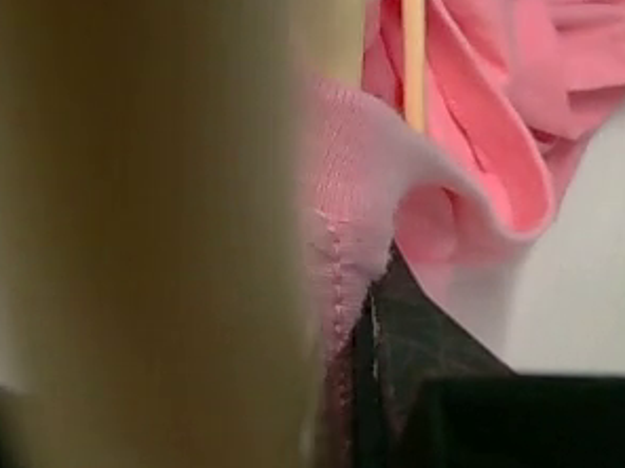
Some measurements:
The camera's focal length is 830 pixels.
[INFO] lens-to-point (503, 291) distance: 12.9 inches
[INFO] point (469, 315) depth (from camera): 12.9 inches
[INFO] camera depth of point (609, 199): 12.8 inches
[INFO] point (457, 395) distance from viewpoint: 1.4 inches
[INFO] point (604, 188) depth value: 12.8 inches
[INFO] lens-to-point (360, 365) distance: 3.5 inches
